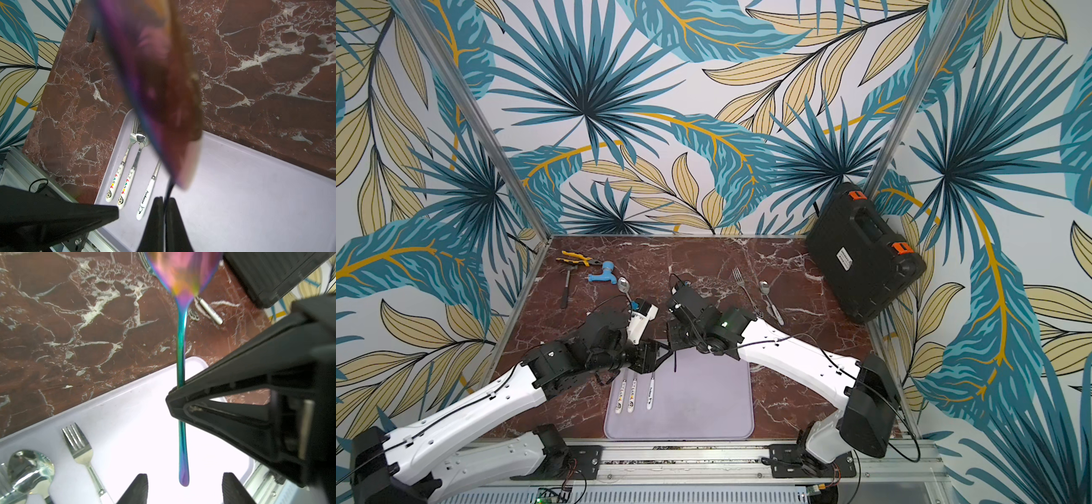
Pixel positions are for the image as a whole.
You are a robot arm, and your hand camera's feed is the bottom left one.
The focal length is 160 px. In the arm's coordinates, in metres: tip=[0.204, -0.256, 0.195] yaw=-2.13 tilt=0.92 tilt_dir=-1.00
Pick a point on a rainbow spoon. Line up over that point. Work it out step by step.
Rainbow spoon: pixel (181, 348)
Where the gripper would land: (128, 460)
Error right in the image: about -0.014 m, after correcting for the viewing angle (in raw pixels, the point is right of the landing spot)
Error up in the image: about 0.071 m
Image right, in the arm's axes = (cos(yaw), sin(yaw)) = (cos(-2.13), sin(-2.13)) = (-0.531, -0.848)
Image up, in the arm's axes = (-sin(yaw), cos(yaw)) = (0.848, -0.531)
Move = error right * image right + error up * image up = -0.014 * (-0.531, -0.848) + 0.071 * (0.848, -0.531) = (0.068, -0.026) m
Goal = tip + move = (0.204, -0.256) + (0.068, -0.026) = (0.272, -0.282) m
Length of the move = sqrt(0.068^2 + (-0.026)^2) = 0.073 m
Lined up to begin with (within 0.02 m)? 0.073 >= 0.02, so no
